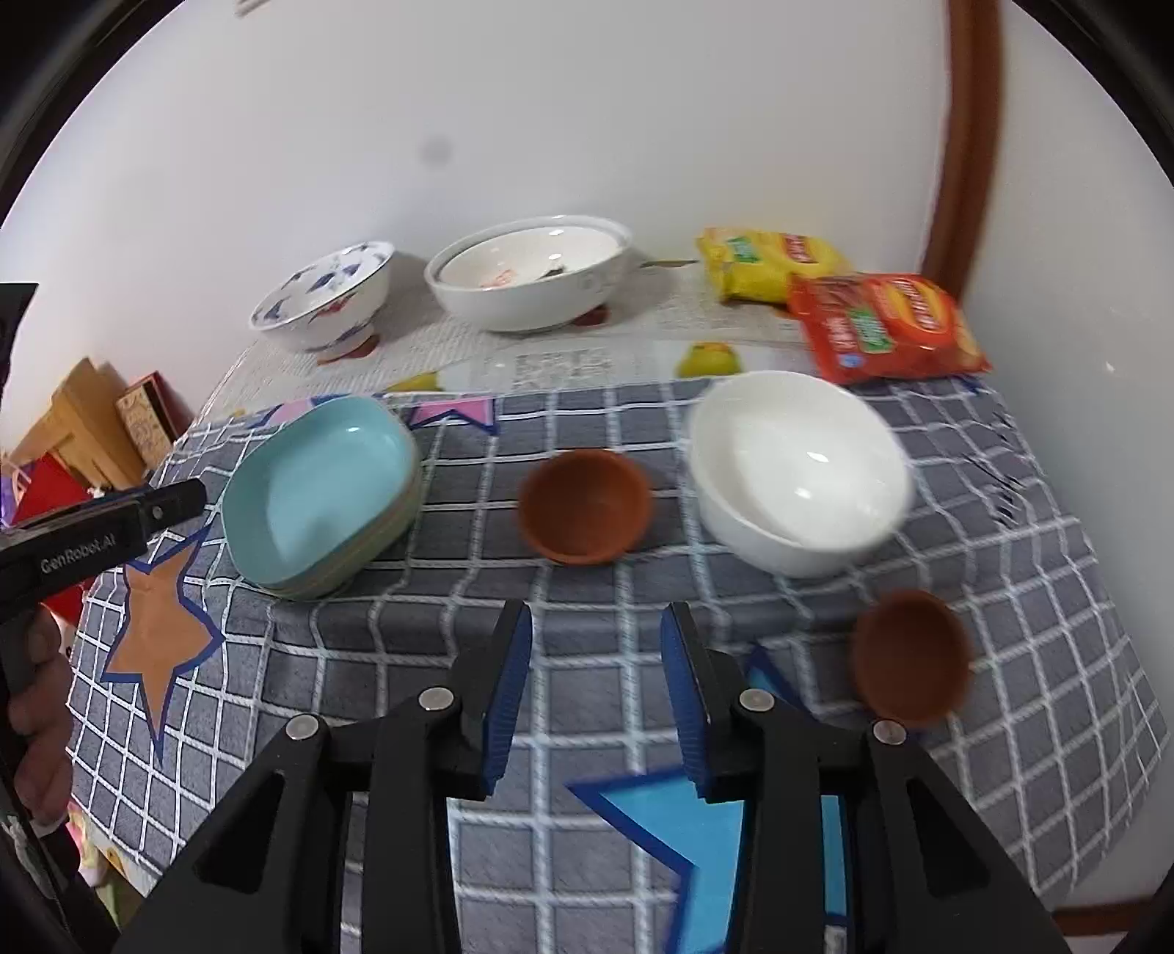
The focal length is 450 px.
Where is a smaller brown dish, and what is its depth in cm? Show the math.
Pixel: (585, 508)
Opposite edges: (518, 506), (651, 506)
Apparent span = 651 - 518 = 133 px
Real span ≈ 7.1 cm
Distance from the camera = focal length × real span / apparent span = 450 × 7.1 / 133 = 24.0 cm
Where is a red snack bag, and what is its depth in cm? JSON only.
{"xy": [870, 326], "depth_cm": 29.6}
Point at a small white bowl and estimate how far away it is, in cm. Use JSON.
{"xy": [800, 475], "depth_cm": 24.8}
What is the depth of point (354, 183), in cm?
38.0
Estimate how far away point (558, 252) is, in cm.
44.7
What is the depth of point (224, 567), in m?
0.242
